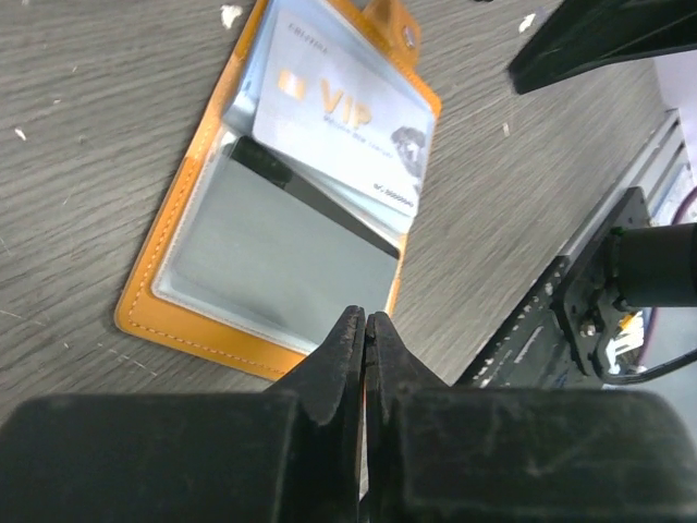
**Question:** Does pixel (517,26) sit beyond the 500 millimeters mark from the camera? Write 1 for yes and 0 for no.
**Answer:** 0

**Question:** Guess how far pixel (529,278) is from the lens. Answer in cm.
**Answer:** 29.7 centimeters

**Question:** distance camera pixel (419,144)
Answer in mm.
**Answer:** 216 millimeters

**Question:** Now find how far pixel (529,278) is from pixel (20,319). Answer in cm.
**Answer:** 26.5 centimeters

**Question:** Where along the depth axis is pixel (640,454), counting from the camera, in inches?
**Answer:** 1.2 inches

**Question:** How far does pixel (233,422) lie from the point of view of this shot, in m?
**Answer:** 0.033 meters

